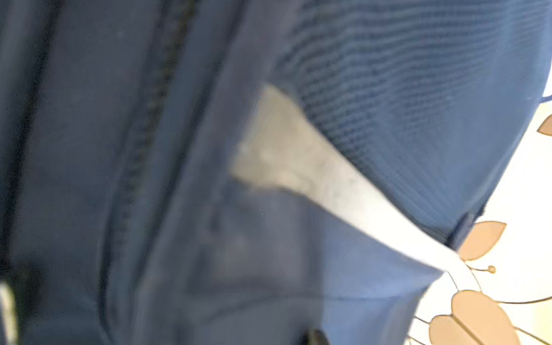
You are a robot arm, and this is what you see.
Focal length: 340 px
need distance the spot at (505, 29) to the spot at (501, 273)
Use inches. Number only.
27.8

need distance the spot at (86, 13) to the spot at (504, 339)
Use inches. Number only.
31.3

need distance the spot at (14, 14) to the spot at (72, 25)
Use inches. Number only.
0.3

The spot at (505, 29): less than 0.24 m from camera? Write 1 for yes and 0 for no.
1

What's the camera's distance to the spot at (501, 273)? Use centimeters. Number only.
66.0

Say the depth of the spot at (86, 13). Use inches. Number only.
2.0

